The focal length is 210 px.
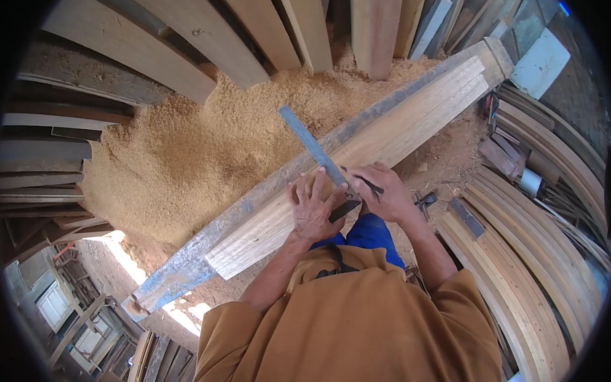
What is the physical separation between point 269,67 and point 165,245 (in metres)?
1.32

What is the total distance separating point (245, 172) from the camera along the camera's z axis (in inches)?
31.38

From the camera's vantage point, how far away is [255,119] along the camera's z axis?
2.611 feet

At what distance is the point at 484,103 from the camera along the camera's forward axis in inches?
32.34

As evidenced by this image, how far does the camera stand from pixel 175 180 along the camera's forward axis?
68.3 cm

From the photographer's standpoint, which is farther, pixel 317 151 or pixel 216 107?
pixel 216 107

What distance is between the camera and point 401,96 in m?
0.52

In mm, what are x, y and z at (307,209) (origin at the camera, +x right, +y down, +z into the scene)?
(6, 43, 479)

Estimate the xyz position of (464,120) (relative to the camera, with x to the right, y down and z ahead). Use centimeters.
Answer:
(105.0, -47.0, 99.3)

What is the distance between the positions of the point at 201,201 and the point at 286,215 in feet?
1.53

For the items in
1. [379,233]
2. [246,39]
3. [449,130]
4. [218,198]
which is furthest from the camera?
[449,130]

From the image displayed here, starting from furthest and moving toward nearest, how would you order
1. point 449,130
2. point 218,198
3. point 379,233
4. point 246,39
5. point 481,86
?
point 449,130, point 218,198, point 379,233, point 246,39, point 481,86

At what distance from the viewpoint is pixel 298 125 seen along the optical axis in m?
0.47

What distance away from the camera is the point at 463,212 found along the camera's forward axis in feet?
3.54

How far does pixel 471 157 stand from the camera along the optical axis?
1.08 m

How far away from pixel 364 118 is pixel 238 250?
529 mm

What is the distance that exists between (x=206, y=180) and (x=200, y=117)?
0.849 ft

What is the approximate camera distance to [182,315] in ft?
5.87

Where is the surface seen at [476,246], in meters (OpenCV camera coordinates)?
(1.065, 0.345, 0.905)

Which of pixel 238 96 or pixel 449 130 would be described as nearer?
pixel 238 96

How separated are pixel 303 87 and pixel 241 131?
0.33 metres

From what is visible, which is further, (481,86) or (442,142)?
(442,142)

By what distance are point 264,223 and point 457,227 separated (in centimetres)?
125.5
